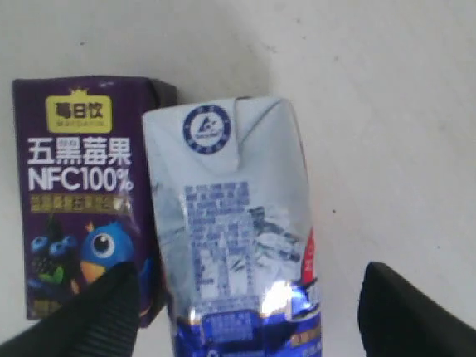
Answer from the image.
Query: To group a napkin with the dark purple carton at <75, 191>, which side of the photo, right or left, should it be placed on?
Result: left
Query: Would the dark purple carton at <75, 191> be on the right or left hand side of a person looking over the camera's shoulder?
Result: left
